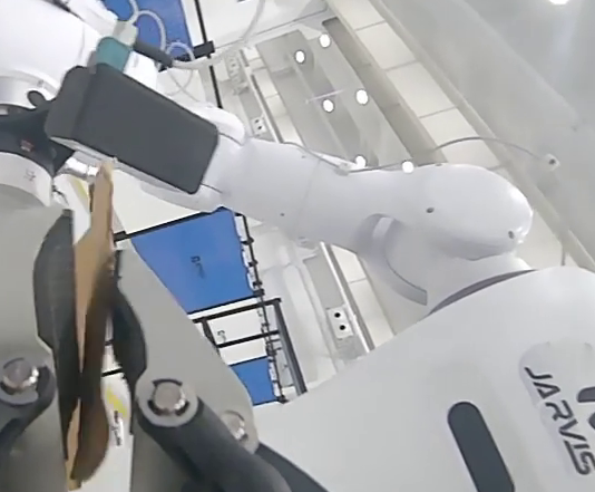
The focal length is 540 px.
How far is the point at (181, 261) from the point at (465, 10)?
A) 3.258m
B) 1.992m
A
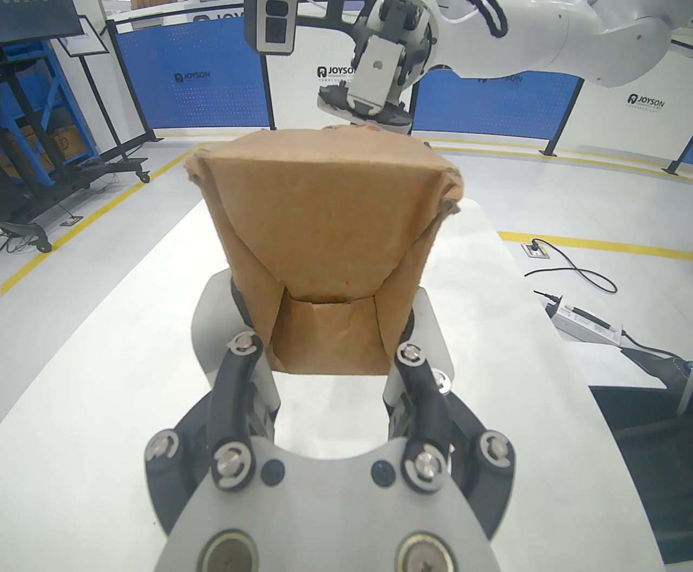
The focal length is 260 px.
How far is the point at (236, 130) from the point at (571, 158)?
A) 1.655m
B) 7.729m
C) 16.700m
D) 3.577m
D
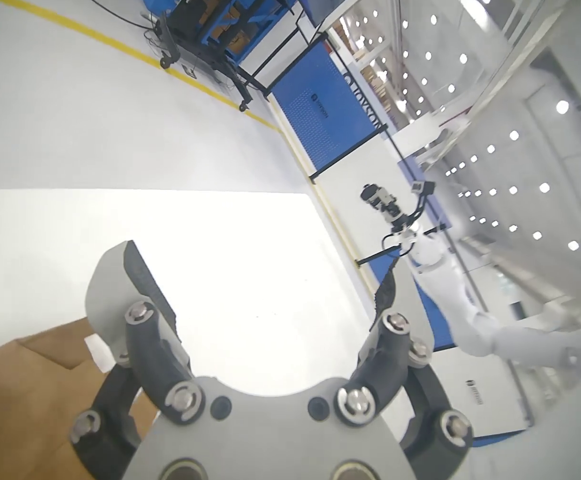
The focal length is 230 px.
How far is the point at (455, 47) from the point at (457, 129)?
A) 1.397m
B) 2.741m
A
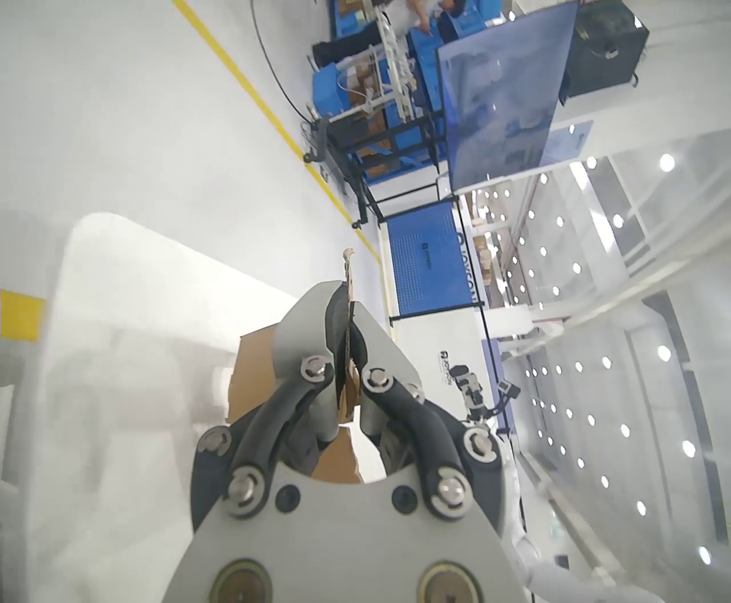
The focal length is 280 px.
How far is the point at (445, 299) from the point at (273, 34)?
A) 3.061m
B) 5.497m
A
